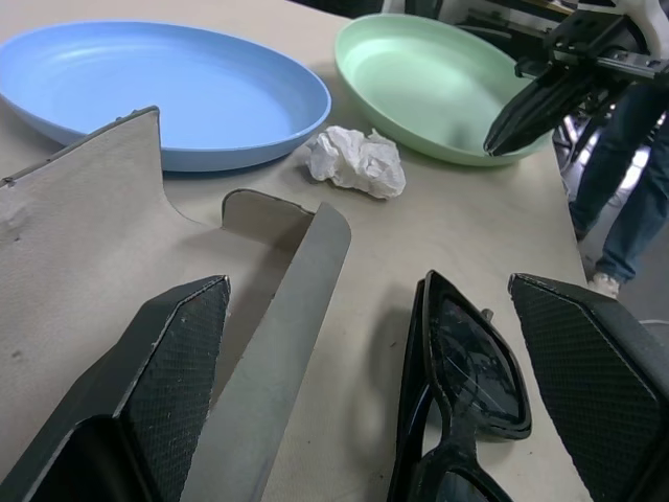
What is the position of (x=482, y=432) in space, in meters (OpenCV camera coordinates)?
(0.050, 0.061, 0.139)

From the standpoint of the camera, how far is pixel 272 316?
12.8cm

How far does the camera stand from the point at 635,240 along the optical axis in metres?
1.241

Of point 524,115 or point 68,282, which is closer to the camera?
point 68,282

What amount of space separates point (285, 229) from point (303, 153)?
0.319 feet

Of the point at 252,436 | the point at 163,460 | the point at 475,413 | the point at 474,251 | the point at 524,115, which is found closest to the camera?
the point at 163,460

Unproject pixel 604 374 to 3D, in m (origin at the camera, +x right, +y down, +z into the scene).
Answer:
(0.043, 0.020, 0.065)

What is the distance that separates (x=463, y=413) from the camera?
5.01 inches

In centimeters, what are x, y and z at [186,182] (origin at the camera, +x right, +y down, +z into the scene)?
(-7.8, -3.7, 21.8)

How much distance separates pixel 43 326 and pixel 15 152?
11.8cm

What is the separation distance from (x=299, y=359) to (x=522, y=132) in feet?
0.765

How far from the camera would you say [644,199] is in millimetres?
1190

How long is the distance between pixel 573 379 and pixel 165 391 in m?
0.071

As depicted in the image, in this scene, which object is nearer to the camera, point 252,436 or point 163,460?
point 163,460

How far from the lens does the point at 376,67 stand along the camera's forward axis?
0.364 metres

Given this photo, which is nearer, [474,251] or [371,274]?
[371,274]

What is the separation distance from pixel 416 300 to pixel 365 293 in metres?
0.025

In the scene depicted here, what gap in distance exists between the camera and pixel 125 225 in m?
0.172

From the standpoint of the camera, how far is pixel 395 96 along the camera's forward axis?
1.149 feet

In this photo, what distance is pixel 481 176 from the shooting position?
0.967 ft

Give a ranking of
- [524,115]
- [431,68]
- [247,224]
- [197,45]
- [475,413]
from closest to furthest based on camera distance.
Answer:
[475,413], [247,224], [524,115], [197,45], [431,68]

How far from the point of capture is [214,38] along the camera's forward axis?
32.9cm
